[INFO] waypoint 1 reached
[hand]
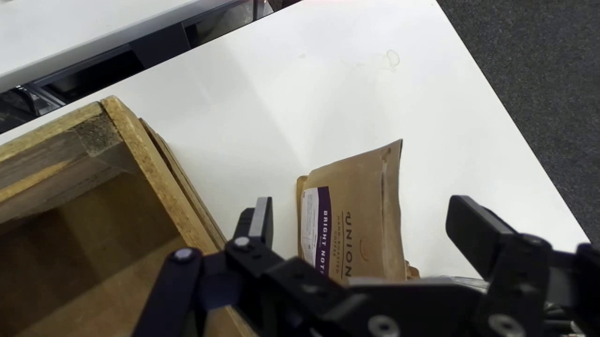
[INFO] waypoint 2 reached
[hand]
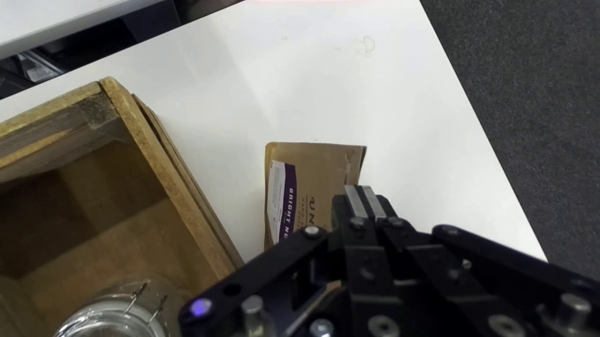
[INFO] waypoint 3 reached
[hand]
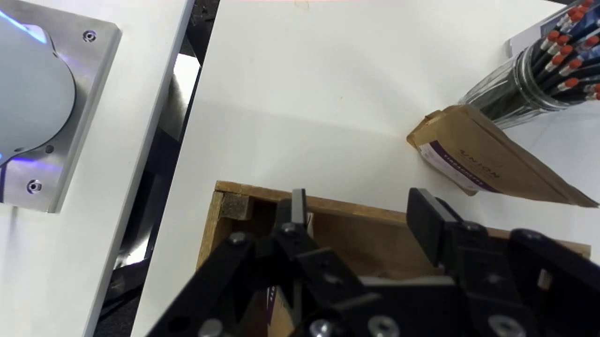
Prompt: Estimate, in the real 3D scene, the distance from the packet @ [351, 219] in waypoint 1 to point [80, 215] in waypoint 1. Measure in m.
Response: It's about 0.270 m.

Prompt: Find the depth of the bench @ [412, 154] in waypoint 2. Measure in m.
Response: 0.441 m, roughly.

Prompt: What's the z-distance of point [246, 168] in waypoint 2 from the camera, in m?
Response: I'd say 0.397 m.

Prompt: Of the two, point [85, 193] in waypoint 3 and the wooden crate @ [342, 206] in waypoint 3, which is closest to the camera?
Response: The wooden crate @ [342, 206] in waypoint 3.

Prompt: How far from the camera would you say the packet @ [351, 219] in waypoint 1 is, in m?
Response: The packet @ [351, 219] in waypoint 1 sits about 0.228 m away.

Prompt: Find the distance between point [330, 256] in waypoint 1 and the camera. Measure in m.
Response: Point [330, 256] in waypoint 1 sits about 0.256 m away.

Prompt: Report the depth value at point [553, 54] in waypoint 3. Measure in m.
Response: I'd say 0.296 m.

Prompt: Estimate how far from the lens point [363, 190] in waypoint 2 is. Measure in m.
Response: Point [363, 190] in waypoint 2 sits about 0.166 m away.

